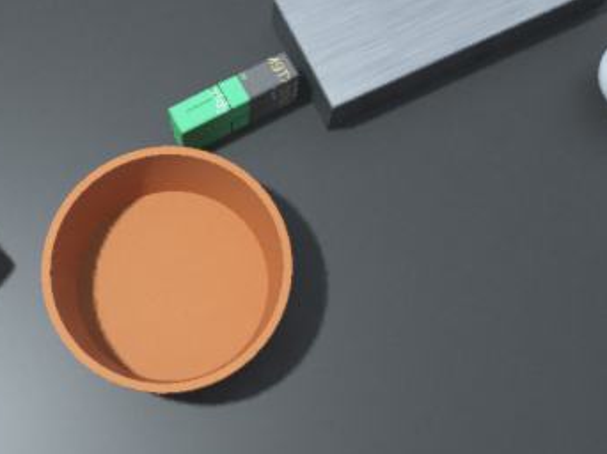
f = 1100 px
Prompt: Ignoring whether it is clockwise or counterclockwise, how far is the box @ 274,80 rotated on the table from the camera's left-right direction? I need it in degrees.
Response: 29

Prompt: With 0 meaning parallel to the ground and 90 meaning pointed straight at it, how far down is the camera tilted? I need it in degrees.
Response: 76

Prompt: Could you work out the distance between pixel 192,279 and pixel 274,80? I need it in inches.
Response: 4

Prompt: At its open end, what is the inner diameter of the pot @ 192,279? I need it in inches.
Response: 4

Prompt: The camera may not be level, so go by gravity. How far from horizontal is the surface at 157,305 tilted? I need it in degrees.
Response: 0

